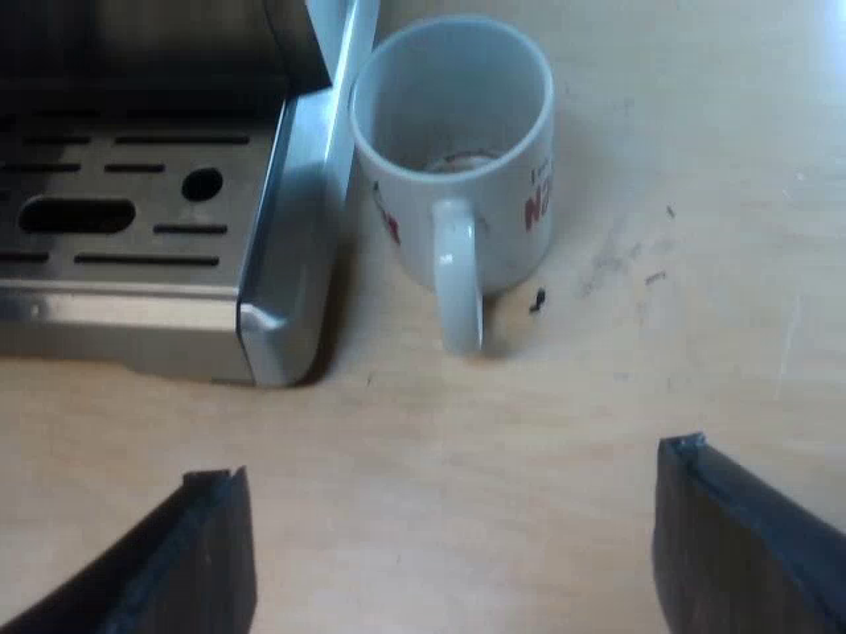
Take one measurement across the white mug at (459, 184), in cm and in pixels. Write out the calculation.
True size ≈ 7.6 cm
Edges: (372, 184), (550, 184)
Size in pixels = 550 − 372 = 178 px
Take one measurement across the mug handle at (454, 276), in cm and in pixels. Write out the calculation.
True size ≈ 1.7 cm
Edges: (434, 278), (477, 275)
Size in pixels = √((477 − 434)² + (278 − 275)²) = 43 px
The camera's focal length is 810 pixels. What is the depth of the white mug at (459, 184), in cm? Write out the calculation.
Depth = focal length × true size / size in pixels = 810 × 7.6 / 178 = 34.6 cm
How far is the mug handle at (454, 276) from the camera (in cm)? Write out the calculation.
Depth = focal length × true size / size in pixels = 810 × 1.7 / 43 = 32.0 cm
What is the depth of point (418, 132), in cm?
38.0
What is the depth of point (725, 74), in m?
0.430
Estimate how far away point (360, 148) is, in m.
0.317
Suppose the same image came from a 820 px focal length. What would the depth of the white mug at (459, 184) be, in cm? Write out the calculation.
Depth = focal length × true size / size in pixels = 820 × 7.6 / 178 = 35.0 cm
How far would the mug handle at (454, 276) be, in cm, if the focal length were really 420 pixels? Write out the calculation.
Depth = focal length × true size / size in pixels = 420 × 1.7 / 43 = 16.6 cm
